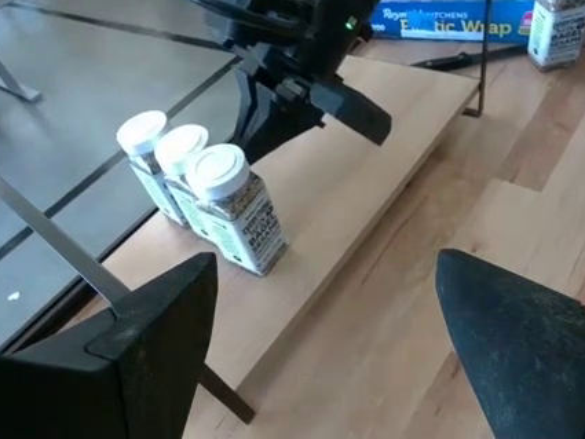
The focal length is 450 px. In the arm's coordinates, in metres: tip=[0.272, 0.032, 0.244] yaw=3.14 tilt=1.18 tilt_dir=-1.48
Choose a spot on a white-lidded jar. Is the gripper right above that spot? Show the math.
White-lidded jar: pixel (182, 143)
Going straight down, the gripper lands: below the image
Gap right in the image ~ -0.109 m
Gap up in the image ~ 0.208 m
Image right, in the arm's axes = (cos(yaw), sin(yaw)) = (cos(3.14), sin(3.14)) = (-1.000, 0.002)
Image up, in the arm's axes = (-sin(yaw), cos(yaw)) = (-0.002, -1.000)
Move = gap right * image right + gap up * image up = -0.109 * (-1.000, 0.002) + 0.208 * (-0.002, -1.000) = (0.109, -0.208) m
New position = tip + move = (0.272, 0.032) + (0.109, -0.208) = (0.381, -0.176) m
Distance to move = sqrt(0.109**2 + (-0.208)**2) = 0.235 m
Lined up (within 0.02 m)? 0.235 >= 0.02, so no
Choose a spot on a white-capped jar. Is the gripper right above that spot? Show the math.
White-capped jar: pixel (237, 209)
Going straight down, the gripper lands: below the image
Gap right in the image ~ -0.069 m
Gap up in the image ~ 0.152 m
Image right, in the arm's axes = (cos(yaw), sin(yaw)) = (cos(3.14), sin(3.14)) = (-1.000, 0.002)
Image up, in the arm's axes = (-sin(yaw), cos(yaw)) = (-0.002, -1.000)
Move = gap right * image right + gap up * image up = -0.069 * (-1.000, 0.002) + 0.152 * (-0.002, -1.000) = (0.069, -0.152) m
New position = tip + move = (0.272, 0.032) + (0.069, -0.152) = (0.341, -0.120) m
Distance to move = sqrt(0.069**2 + (-0.152)**2) = 0.167 m
Lined up (within 0.02 m)? 0.167 >= 0.02, so no
